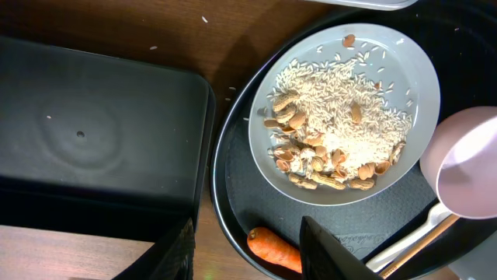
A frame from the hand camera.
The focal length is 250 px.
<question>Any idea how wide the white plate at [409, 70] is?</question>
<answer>Around 18.4 cm</answer>
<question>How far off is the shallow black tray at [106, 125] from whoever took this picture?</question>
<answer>Around 26.0 cm</answer>
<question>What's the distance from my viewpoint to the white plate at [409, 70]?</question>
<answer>Around 23.7 cm</answer>
